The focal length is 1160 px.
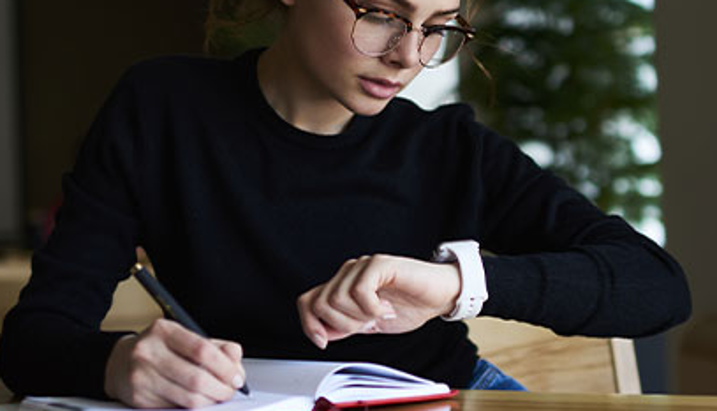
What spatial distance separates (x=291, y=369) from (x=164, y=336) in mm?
160

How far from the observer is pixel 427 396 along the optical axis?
3.40 feet

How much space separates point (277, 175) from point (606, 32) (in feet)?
8.91

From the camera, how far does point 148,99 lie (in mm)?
1405

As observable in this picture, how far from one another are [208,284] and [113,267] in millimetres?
110

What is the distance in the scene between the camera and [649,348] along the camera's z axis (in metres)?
2.73

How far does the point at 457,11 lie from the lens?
1.30 metres

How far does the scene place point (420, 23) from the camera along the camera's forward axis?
1.26 metres

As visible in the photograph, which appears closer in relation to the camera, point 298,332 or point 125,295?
point 298,332

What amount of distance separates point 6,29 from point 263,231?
8040mm

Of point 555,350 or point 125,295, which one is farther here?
point 125,295

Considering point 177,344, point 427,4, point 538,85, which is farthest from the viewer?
point 538,85

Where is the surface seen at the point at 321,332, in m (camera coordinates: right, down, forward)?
(-0.03, 0.11, 0.98)

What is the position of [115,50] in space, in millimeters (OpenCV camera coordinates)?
(-1894, -1208, 8989)

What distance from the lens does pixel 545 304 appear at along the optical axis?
3.76 feet

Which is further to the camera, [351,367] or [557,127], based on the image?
[557,127]

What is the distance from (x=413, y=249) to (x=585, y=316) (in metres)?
0.28

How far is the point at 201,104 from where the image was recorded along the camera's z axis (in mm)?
1413

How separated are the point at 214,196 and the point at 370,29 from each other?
0.28m

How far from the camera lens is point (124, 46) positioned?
9.00 metres

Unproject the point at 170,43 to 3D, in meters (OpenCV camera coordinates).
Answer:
(-1.48, -1.28, 9.08)

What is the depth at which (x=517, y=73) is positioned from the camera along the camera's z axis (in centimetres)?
388

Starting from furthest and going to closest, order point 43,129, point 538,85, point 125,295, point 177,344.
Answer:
point 43,129
point 538,85
point 125,295
point 177,344
